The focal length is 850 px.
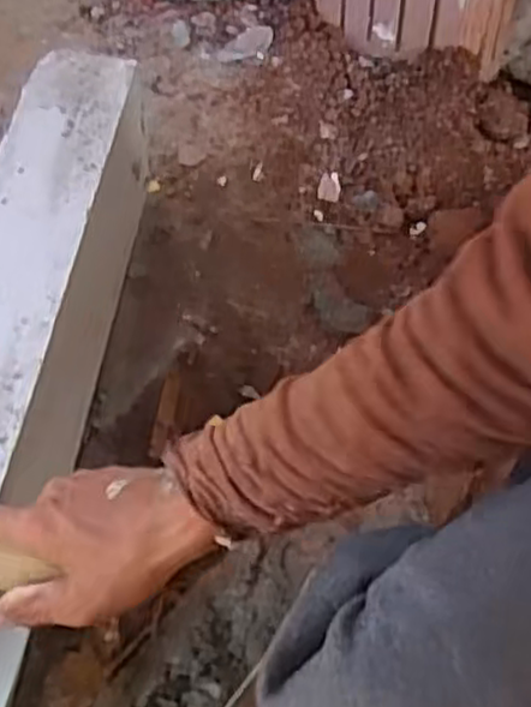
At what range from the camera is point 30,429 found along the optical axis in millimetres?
773

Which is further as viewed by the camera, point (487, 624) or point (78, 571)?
point (78, 571)

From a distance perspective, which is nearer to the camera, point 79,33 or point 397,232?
point 397,232

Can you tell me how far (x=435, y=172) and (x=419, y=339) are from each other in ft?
2.138

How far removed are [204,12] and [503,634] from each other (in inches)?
39.85

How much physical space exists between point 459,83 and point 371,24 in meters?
0.145

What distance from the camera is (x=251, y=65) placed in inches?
42.44

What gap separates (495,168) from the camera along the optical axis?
0.996 meters

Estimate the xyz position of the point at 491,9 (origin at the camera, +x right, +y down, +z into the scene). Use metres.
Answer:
(0.279, -0.423, 1.005)

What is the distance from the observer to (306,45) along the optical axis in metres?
1.092

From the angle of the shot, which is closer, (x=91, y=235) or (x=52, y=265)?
(x=52, y=265)

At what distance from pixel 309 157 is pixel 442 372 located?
66.4cm

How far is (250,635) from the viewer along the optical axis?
0.664 m

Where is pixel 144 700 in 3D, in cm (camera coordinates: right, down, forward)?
(-8.2, 23.2, 61.0)

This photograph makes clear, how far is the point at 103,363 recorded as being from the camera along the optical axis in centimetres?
85.0

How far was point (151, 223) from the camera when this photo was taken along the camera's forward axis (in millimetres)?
932

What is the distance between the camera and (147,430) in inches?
32.84

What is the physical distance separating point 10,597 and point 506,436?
11.05 inches

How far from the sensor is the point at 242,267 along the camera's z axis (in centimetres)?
92.7

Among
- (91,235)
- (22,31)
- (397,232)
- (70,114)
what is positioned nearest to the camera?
(70,114)

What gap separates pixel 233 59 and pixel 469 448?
810mm

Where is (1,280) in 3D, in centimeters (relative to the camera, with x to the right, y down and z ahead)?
(-20.4, -5.7, 64.7)

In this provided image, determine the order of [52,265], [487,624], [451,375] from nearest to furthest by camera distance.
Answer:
[487,624] → [451,375] → [52,265]
